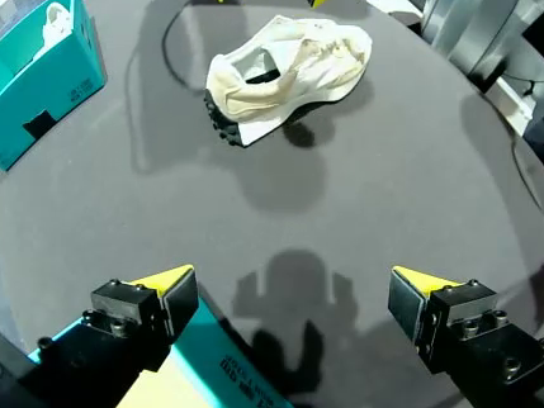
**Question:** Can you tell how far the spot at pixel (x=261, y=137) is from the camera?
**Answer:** 35.6 centimetres

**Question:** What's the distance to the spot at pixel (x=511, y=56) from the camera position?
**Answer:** 59.8 centimetres

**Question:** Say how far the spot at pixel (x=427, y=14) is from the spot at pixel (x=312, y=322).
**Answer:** 98.9 centimetres

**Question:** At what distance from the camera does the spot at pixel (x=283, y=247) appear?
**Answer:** 31.2 centimetres

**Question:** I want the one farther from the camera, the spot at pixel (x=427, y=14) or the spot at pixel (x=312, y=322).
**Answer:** The spot at pixel (x=427, y=14)

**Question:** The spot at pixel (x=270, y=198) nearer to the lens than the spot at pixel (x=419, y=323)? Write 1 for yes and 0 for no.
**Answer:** 0

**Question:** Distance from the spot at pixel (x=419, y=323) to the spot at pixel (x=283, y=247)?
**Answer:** 23.7 centimetres

